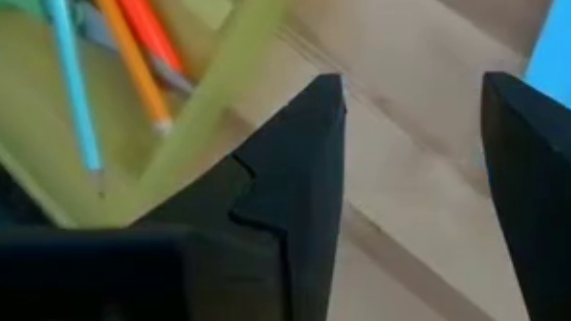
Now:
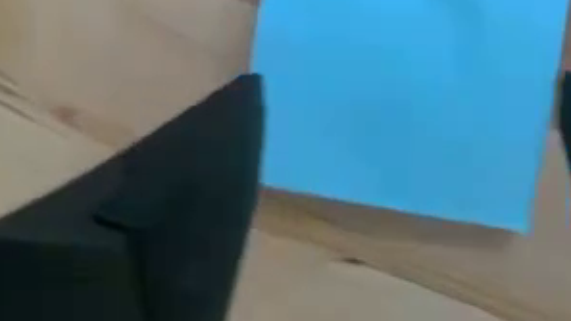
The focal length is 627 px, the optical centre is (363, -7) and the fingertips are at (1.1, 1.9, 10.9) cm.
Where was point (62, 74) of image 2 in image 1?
[383, 74]
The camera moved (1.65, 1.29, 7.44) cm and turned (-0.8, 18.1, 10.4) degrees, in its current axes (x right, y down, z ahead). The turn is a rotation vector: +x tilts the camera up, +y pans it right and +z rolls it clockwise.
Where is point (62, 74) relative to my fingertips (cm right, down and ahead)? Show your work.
In image 1: (383, 74)
Lens distortion: small
With the camera's turn undone = (383, 74) rotated by (0.8, -18.1, -10.4) degrees = (196, 81)
Parallax in x = 196 - 62 = 134 px
Pixels from centre = 196 - 363 = -167 px
Depth = (focal length * move right - pixels from centre * move ahead) / parallax = (627 * 1.65 - (-167) * 7.44) / 134 = (1034.55 - (-1242.48)) / 134 = 2277.03 / 134 = 17.0 cm
Right of the camera = (x - centre x) * depth / focal length = (62 - 363) * 17.0 / 627 = -8.2 cm
Down from the camera = (y - centre y) * depth / focal length = (74 - (-7)) * 17.0 / 627 = 2.2 cm
Offset = (right, down, depth) - fingertips = (-8.2, 2.2, 17.0) - (1.1, 1.9, 10.9) = (-9.3, 0.3, 6.1) cm
Would closing now pinch that exact spot? no
